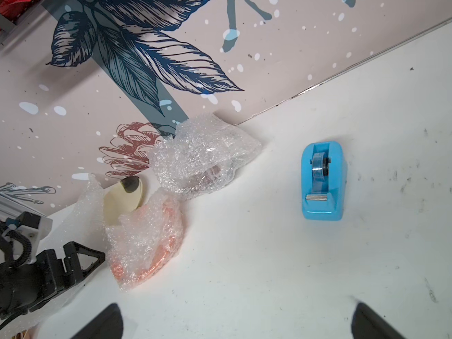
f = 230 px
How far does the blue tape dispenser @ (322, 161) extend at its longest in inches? 4.1 inches
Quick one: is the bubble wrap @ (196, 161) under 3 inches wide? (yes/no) no
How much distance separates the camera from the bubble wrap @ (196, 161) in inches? 16.2 inches
